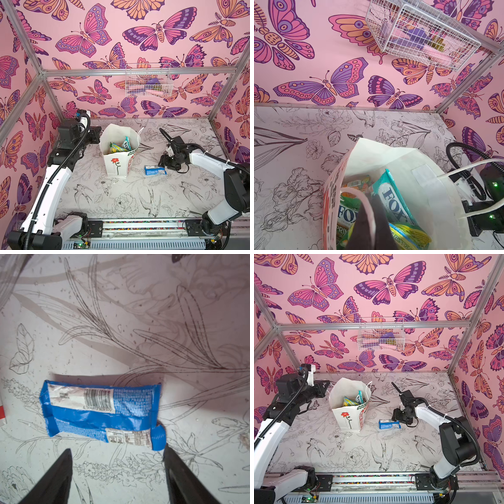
Query: Find which of the surface at <216, 365> and the surface at <74, 306> lies farther from the camera. Tell me briefly.
Result: The surface at <74, 306> is further away.
Query: Camera-to-small blue-white packet at <102, 411> range? Tell me briefly.
Result: It's about 135 mm away.
Query: how far between the surface at <216, 365> and the surface at <221, 495>
Tell me briefly.
Result: About 111 mm apart.
Query: Quick one: the surface at <192, 327> or the surface at <112, 360>, which is farther out from the camera? Tell me briefly.
Result: The surface at <112, 360>.
